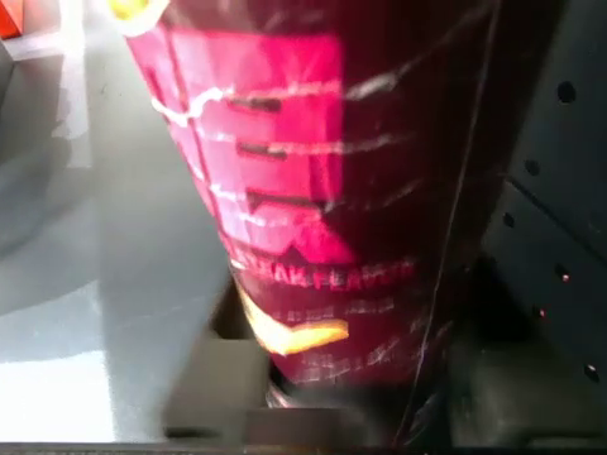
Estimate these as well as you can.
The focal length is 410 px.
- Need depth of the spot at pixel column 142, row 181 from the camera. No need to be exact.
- Maybe 24 centimetres.
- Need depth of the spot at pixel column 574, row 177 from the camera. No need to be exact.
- Maybe 11 centimetres.
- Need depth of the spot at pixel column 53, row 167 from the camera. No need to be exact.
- Maybe 25 centimetres.
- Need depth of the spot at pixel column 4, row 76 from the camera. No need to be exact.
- Maybe 32 centimetres.
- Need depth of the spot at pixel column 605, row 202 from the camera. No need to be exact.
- Maybe 10 centimetres.
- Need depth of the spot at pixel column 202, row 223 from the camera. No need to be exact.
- Maybe 21 centimetres.
